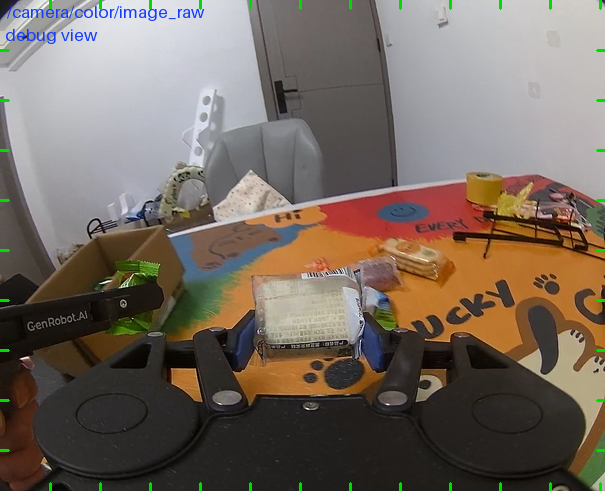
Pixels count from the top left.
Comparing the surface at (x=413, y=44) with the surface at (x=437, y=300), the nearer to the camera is the surface at (x=437, y=300).
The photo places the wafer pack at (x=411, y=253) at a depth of 32.8 cm.
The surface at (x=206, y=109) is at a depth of 160.6 cm.
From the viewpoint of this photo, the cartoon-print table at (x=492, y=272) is 30.3 cm away.
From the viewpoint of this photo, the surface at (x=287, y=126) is 103.4 cm away.
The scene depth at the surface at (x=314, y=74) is 163.4 cm.
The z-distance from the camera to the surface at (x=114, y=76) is 140.3 cm.
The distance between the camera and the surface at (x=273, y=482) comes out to 3.4 cm.
